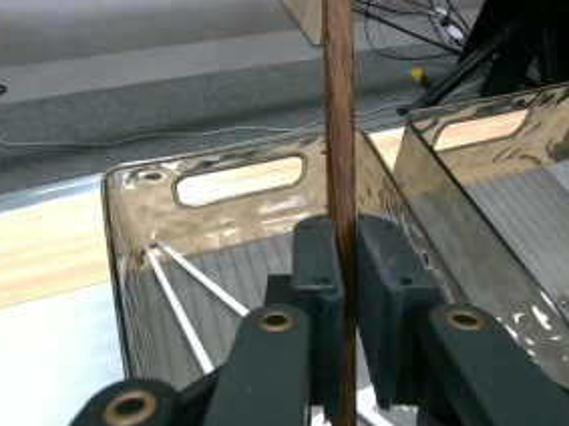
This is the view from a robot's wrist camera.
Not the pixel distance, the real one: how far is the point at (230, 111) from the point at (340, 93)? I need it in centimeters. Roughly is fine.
137 cm.

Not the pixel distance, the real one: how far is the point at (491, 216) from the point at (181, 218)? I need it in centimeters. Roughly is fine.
23 cm.

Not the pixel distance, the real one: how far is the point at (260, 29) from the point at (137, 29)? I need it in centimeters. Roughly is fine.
46 cm.

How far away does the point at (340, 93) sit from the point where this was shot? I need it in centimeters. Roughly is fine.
9 cm.

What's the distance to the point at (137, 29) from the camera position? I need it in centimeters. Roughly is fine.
169 cm.

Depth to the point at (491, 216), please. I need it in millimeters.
326 mm.

